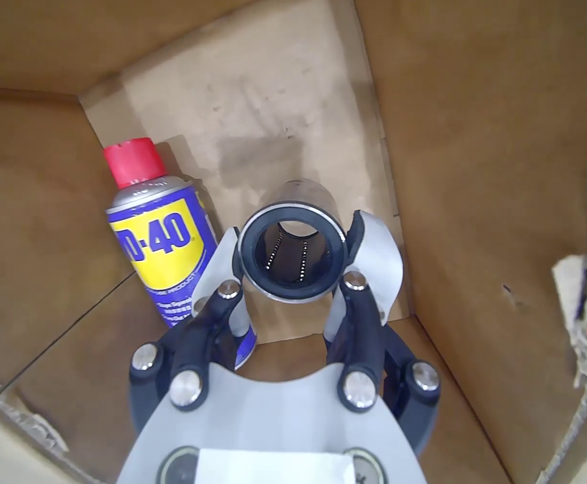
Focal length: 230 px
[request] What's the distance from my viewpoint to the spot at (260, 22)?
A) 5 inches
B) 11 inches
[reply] A
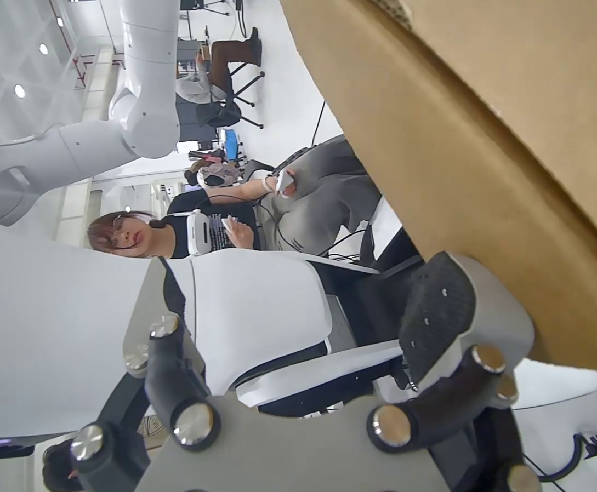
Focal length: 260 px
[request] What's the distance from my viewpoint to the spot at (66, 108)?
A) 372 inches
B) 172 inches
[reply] B
